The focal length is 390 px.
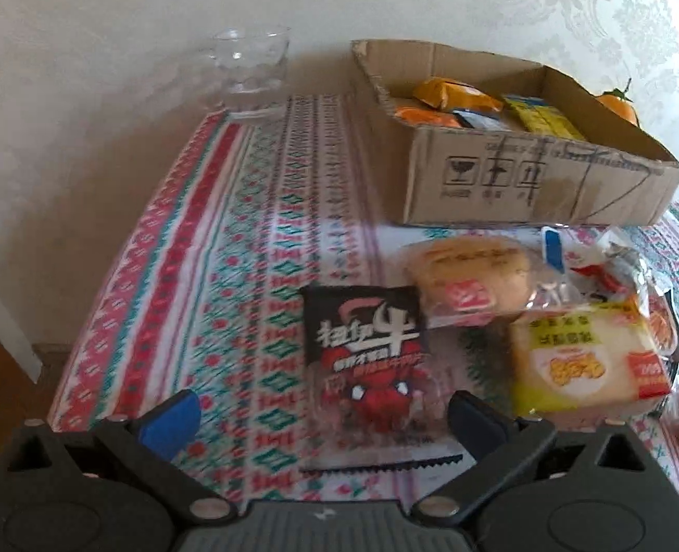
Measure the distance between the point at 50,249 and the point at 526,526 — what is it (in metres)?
0.717

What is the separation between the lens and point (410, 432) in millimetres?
139

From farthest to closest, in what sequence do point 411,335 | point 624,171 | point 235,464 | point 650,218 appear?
point 650,218
point 624,171
point 411,335
point 235,464

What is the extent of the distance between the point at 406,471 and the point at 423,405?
27 millimetres

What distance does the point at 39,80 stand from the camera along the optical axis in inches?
13.69

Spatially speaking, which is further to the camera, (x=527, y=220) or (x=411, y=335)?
(x=527, y=220)

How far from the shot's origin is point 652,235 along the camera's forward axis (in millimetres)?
263

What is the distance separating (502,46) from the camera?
39.0cm

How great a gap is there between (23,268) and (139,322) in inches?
23.84

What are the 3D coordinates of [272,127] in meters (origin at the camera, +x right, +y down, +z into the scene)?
(-0.065, -0.148, 0.364)

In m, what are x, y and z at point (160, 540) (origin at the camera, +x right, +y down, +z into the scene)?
(-0.028, 0.041, 0.046)

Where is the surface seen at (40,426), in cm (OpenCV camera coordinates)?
(-8.2, 4.0, 7.7)

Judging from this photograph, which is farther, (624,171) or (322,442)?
(624,171)

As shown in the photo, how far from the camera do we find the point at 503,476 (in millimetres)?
65

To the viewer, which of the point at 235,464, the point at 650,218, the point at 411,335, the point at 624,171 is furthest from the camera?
the point at 650,218

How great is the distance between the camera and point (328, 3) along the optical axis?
35.5cm

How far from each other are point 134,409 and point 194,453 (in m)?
0.037

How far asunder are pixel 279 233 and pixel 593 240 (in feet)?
0.749

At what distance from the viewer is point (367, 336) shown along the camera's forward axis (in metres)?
0.156

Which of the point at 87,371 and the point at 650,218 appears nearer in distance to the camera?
the point at 87,371

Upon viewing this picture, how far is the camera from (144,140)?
44.0cm

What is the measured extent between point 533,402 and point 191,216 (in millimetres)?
232

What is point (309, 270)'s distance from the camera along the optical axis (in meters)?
0.211
